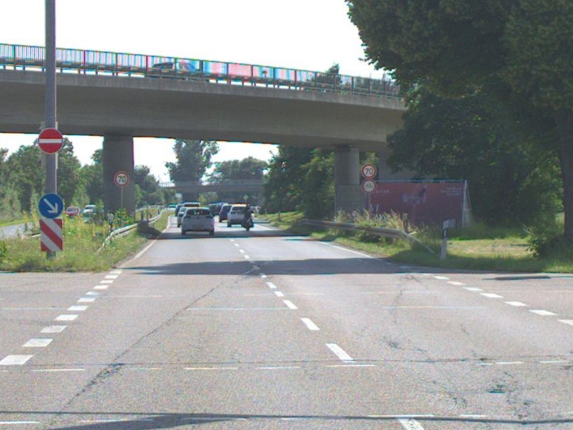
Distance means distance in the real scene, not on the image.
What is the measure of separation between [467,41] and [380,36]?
2747 millimetres

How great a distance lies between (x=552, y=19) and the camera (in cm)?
5924

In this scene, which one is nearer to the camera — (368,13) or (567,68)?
(567,68)

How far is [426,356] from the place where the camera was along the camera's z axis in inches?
901

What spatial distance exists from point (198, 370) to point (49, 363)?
1494mm

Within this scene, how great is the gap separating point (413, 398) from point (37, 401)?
9.78 ft

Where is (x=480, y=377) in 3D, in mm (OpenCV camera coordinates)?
(1730, 1444, 20225)

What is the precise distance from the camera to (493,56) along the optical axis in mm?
64103

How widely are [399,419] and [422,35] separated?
46207 mm

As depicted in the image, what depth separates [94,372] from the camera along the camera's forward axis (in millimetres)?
20152

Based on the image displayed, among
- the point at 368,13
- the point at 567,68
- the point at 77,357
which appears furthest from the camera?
the point at 368,13

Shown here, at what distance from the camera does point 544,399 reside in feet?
58.8

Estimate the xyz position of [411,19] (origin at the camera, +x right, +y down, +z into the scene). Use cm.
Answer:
(345, -534, 6242)

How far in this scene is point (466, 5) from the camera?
61201 millimetres

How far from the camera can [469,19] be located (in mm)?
62816

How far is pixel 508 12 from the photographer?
61717 mm

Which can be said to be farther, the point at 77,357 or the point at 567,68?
the point at 567,68

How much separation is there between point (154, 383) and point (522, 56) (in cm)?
4569

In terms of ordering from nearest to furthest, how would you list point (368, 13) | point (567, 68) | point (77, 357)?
point (77, 357)
point (567, 68)
point (368, 13)

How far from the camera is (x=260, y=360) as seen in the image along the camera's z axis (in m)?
21.9

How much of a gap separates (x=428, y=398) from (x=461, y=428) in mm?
2319

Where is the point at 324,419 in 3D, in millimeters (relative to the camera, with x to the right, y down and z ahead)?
(272, 1441, 16002)
